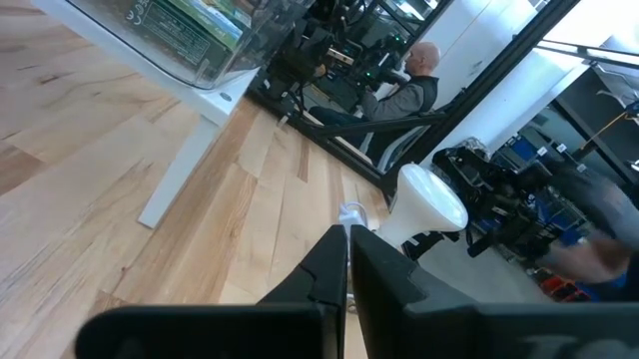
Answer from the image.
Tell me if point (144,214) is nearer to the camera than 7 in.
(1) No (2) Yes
(1) No
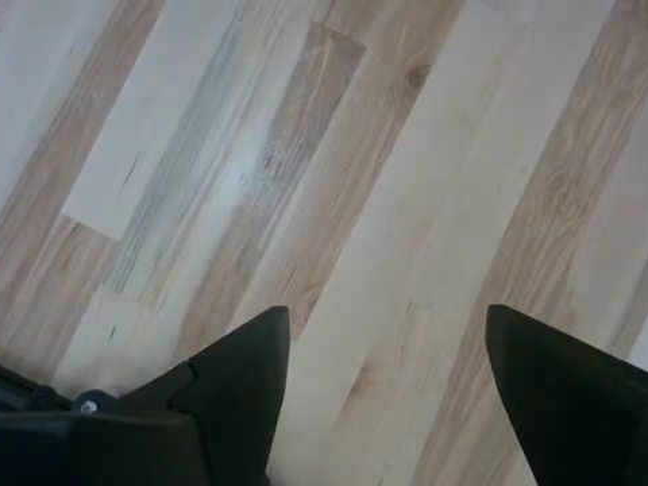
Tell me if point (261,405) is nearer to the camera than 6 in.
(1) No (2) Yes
(2) Yes
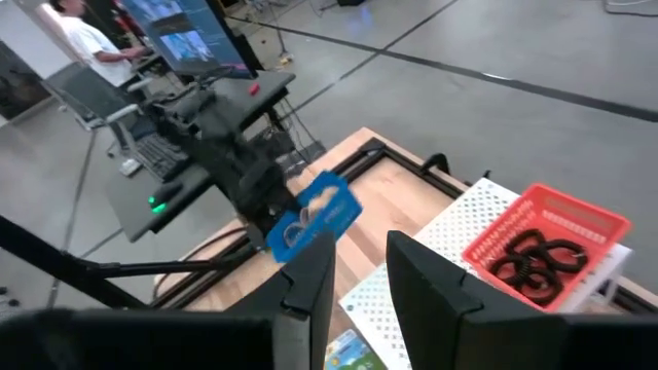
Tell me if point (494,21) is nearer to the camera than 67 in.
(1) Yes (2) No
(2) No
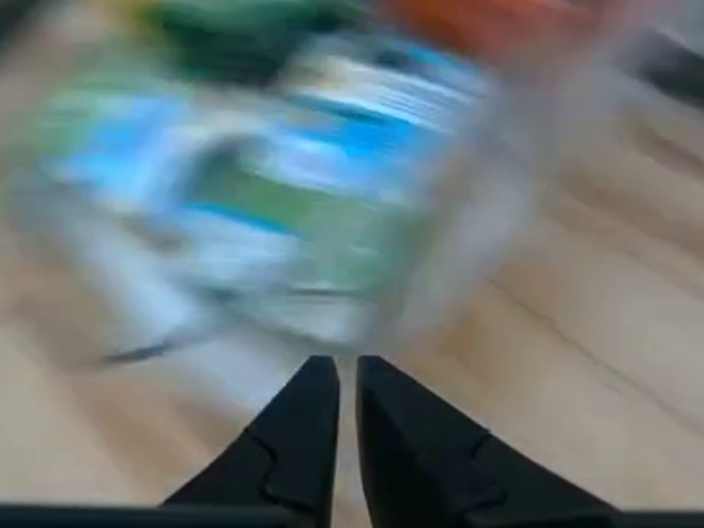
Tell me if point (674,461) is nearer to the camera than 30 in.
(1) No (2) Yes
(2) Yes
